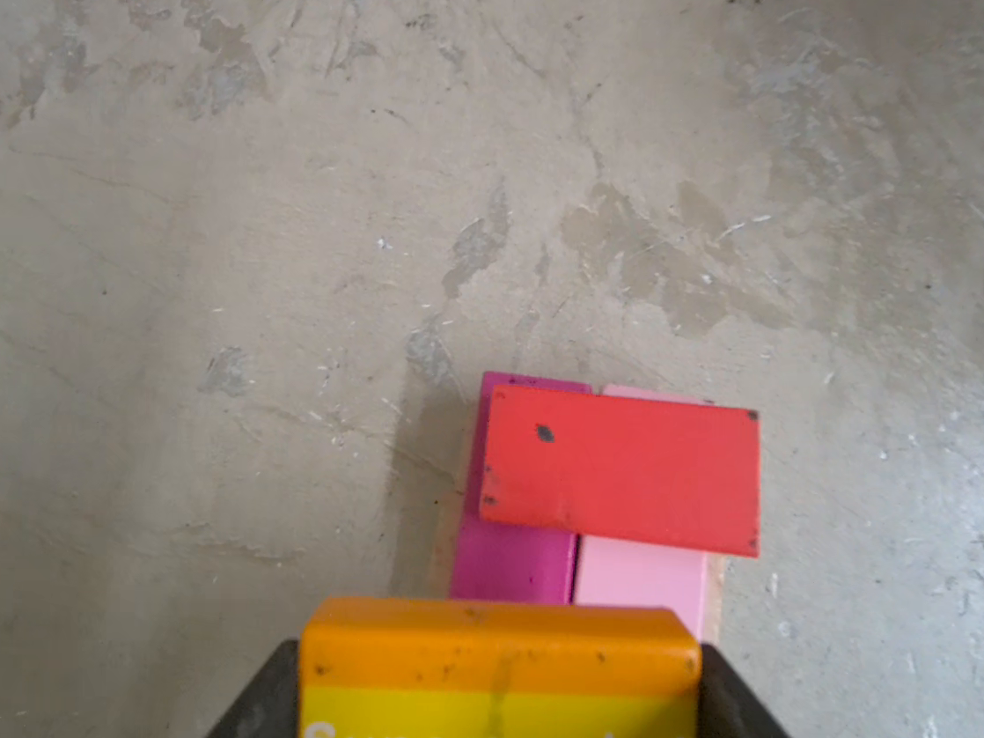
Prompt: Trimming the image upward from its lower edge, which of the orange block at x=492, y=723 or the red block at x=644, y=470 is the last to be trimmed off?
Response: the red block

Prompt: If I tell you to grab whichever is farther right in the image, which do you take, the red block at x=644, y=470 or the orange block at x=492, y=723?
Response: the red block

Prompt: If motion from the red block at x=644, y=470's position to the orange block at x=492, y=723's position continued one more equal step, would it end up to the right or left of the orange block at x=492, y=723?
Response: left

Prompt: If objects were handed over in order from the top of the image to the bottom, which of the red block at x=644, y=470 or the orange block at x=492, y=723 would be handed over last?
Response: the orange block

